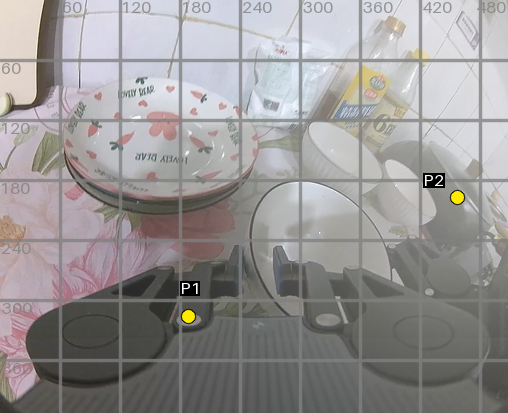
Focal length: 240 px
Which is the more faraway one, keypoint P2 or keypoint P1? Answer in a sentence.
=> Measured from the camera, the farther of keypoint P2 and keypoint P1 is keypoint P2.
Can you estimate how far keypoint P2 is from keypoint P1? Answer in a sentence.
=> Going straight from keypoint P1 to keypoint P2 covers 47.4 cm.
